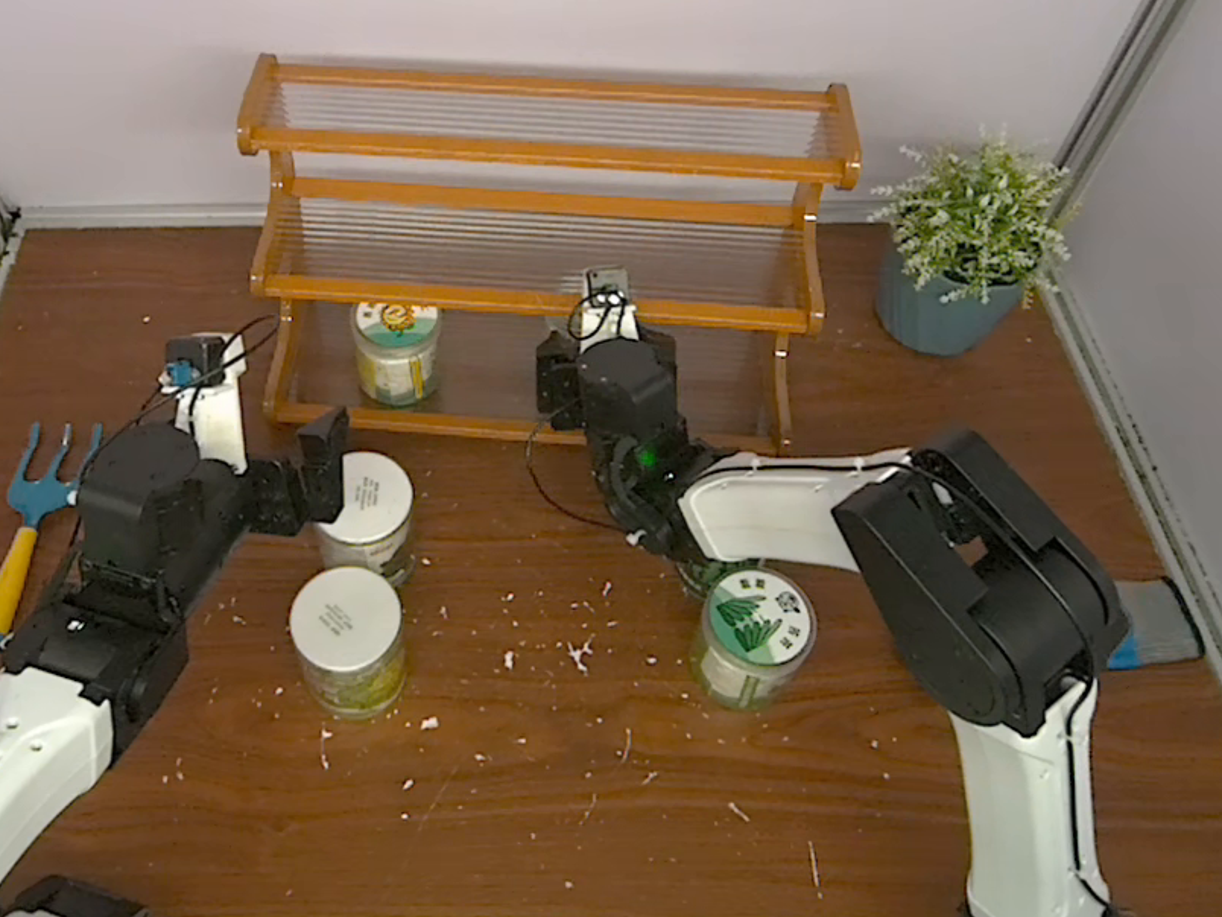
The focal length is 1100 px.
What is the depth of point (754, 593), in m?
0.855
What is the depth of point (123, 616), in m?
0.623
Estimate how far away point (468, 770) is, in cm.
85.5
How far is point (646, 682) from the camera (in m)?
0.898
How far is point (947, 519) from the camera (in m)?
0.604
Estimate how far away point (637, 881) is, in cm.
80.7
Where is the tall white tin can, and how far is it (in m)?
(345, 622), 0.826 m
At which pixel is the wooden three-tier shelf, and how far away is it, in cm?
(487, 207), 102.2 cm
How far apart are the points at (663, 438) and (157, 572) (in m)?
0.363
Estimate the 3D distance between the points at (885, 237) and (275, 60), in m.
0.601
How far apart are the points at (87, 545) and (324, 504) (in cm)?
17.8
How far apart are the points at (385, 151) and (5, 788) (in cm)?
52.9
